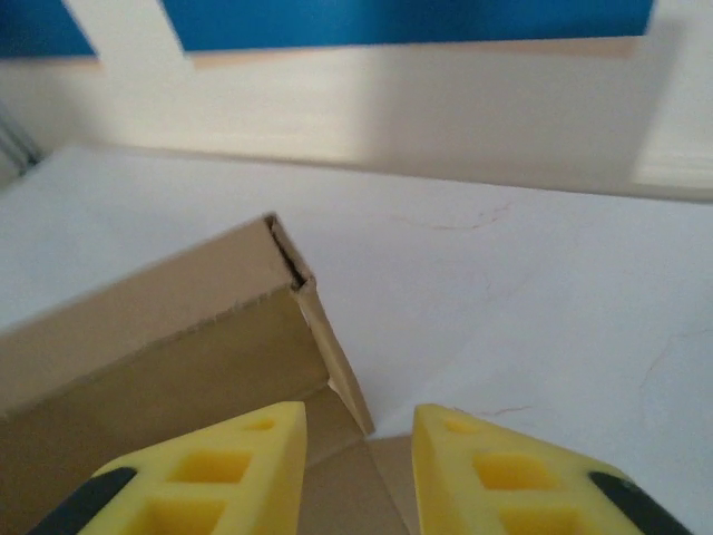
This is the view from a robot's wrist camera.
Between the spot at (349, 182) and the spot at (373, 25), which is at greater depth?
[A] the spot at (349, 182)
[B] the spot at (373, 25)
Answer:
A
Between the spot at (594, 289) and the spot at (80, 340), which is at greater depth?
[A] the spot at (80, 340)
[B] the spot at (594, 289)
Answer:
B
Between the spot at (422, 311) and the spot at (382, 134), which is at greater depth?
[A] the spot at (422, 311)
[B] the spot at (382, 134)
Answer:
B
